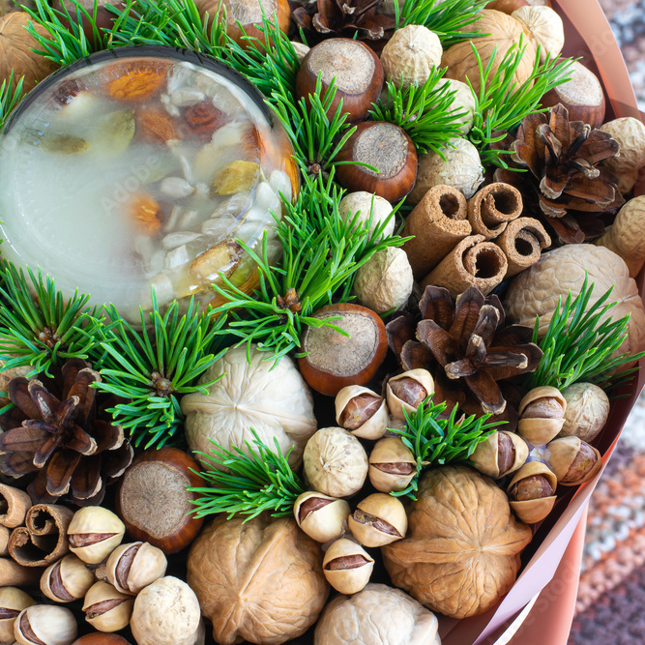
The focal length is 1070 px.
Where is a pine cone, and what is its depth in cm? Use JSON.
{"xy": [464, 347], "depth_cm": 26.9}
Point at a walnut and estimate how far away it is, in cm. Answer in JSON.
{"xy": [458, 543], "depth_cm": 25.2}
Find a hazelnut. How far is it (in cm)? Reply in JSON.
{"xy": [161, 499], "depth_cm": 25.5}
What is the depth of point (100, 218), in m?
0.26
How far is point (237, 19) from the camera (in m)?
0.29
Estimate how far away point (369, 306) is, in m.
0.28
